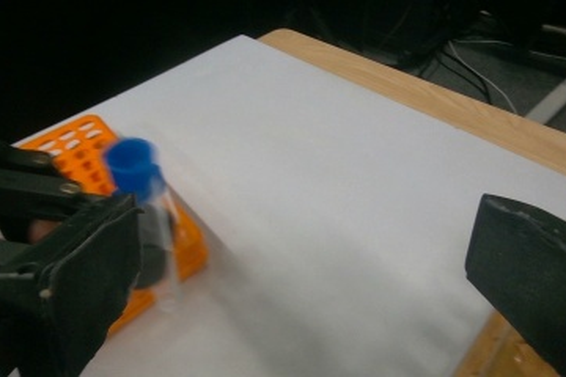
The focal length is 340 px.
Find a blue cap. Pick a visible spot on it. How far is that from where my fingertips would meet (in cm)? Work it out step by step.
Where the fingertips would meet: pixel (295, 208), depth ≈ 11.2 cm
Blue cap: pixel (128, 156), depth ≈ 22.8 cm
Forward = object depth - fingertip depth = 22.8 - 11.2 = 11.6 cm
Right of the fingertips ≈ -10.3 cm
Down from the fingertips ≈ -2.8 cm
Straight-line distance = √(forward² + right² + down²) = √(11.6² + (-10.3)² + (-2.8)²) = 15.8 cm
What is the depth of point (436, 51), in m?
1.668
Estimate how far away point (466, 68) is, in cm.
158.2
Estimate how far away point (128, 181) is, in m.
0.220
